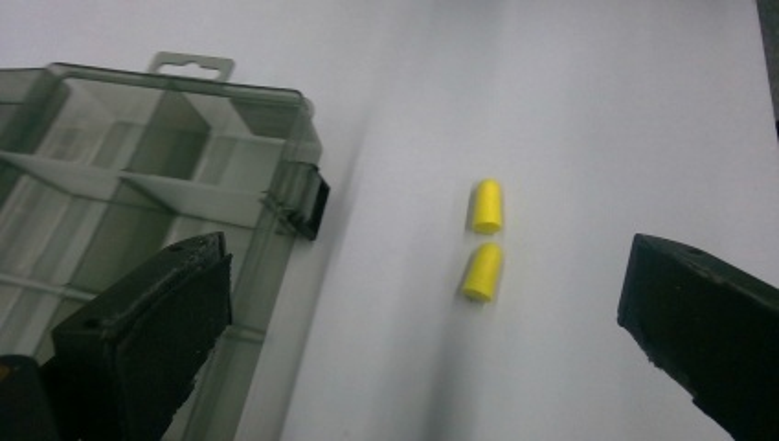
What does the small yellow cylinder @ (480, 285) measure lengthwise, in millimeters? 25 millimeters
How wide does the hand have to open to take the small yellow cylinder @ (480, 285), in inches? 0.5 inches
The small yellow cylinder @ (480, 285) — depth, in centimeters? 16.2 centimeters
